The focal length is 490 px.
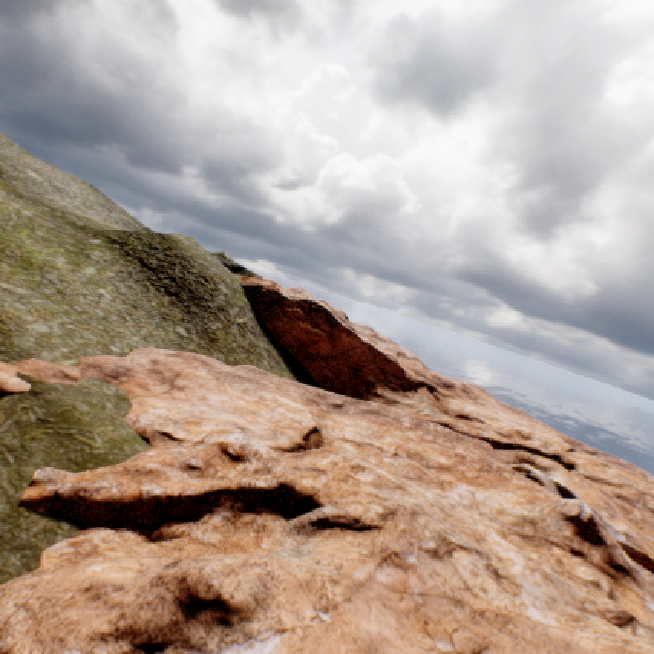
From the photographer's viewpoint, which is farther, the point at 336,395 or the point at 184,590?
the point at 336,395

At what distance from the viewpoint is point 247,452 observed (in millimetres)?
25772

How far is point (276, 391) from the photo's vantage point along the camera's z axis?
39.7 m

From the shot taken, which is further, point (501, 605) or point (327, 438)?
point (327, 438)

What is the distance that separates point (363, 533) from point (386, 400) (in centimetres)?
3630

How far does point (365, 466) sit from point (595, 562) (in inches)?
640

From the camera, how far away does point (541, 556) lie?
103ft

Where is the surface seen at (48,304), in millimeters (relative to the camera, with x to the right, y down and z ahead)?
(-20146, -1622, 33206)

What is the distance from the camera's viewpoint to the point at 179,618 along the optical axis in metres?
14.5

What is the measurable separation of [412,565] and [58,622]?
14.0m

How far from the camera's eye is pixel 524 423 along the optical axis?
70.7m

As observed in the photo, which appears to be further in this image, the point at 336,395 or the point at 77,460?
the point at 336,395

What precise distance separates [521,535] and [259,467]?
18.9 metres

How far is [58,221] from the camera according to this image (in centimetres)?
5198

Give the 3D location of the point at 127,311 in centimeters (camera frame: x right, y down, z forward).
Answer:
(-1735, -130, 4072)

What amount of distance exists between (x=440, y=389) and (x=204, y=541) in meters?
51.2

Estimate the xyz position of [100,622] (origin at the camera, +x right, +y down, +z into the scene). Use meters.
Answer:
(-6.71, 8.70, 14.06)

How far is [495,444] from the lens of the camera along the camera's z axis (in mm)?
55949

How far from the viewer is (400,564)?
21.5 metres

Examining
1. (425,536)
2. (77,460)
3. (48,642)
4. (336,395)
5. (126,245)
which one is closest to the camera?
(48,642)

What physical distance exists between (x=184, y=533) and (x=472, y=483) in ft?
82.2

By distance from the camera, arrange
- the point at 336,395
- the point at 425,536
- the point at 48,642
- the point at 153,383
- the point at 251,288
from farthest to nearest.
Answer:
the point at 251,288 > the point at 336,395 > the point at 153,383 > the point at 425,536 > the point at 48,642

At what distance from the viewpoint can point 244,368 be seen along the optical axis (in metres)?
42.6
